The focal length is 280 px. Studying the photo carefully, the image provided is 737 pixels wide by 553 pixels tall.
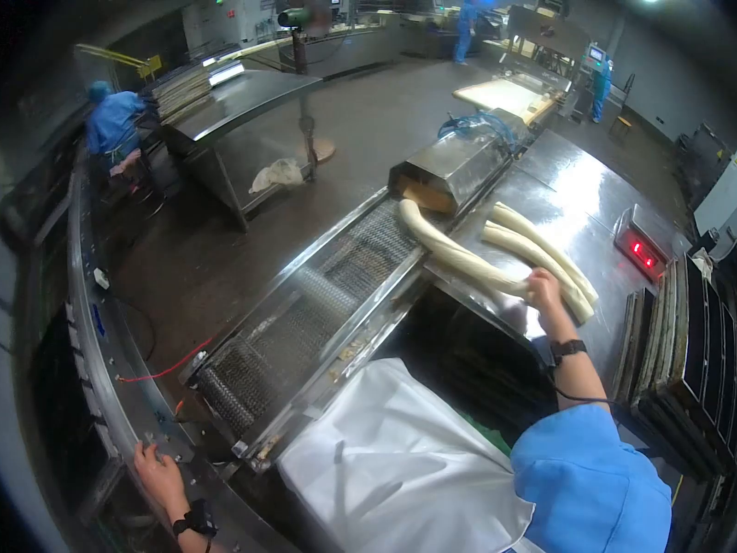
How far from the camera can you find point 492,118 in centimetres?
87.0

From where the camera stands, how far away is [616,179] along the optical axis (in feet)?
3.15

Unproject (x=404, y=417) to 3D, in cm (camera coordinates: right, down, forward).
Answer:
(7.1, 29.3, 53.6)

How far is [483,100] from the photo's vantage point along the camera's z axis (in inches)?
46.52

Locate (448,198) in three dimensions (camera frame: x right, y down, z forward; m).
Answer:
(0.196, -0.196, 0.670)

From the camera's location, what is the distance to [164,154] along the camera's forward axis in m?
1.80

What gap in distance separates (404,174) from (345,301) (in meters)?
0.38

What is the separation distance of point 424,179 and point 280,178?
1.32 meters

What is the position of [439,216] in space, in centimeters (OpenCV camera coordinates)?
(18.0, -15.5, 70.0)

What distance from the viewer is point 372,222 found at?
732 mm

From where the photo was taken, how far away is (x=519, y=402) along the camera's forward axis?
0.60m

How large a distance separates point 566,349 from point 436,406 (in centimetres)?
27.3

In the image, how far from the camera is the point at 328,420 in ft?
2.07

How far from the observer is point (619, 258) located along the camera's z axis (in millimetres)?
663

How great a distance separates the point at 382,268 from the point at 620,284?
0.73 meters

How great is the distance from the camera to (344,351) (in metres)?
0.71

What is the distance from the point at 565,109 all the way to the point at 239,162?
2878mm

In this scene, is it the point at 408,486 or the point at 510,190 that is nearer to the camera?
the point at 408,486

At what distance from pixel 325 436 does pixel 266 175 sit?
165.3cm
